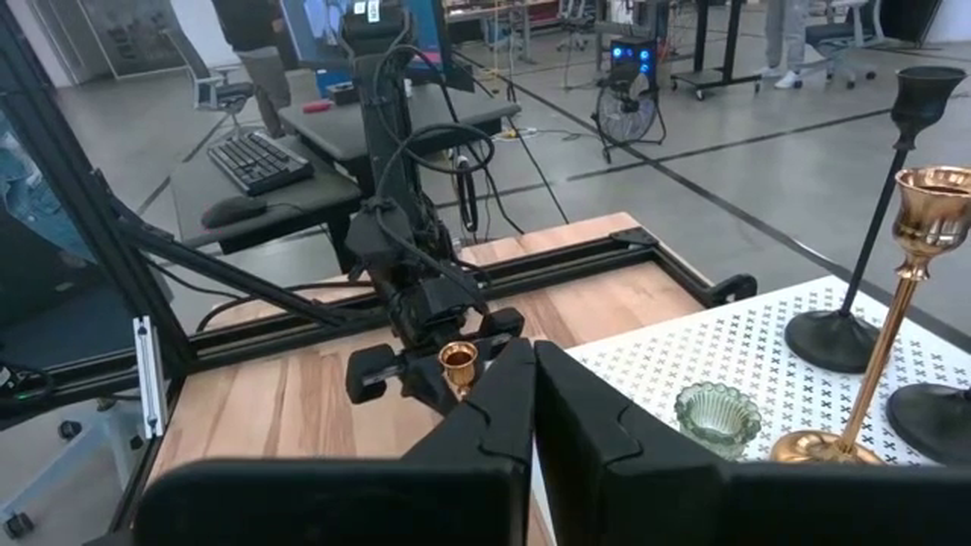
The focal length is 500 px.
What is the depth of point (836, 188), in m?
2.802
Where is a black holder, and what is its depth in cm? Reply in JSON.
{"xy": [830, 338], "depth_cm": 37.4}
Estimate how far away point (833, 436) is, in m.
0.307
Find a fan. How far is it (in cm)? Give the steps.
Location: (628, 111)
Edges: (614, 69), (635, 141)
Size in pixels = sqrt((635 - 614)**2 + (141 - 69)**2) = 75 px
Actual size ~ 55.9 cm
Distance = focal length * actual size / size in pixels = 500 * 55.9 / 75 = 372.7 cm
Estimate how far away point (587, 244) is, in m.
0.843
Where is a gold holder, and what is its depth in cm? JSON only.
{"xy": [932, 222], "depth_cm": 19.8}
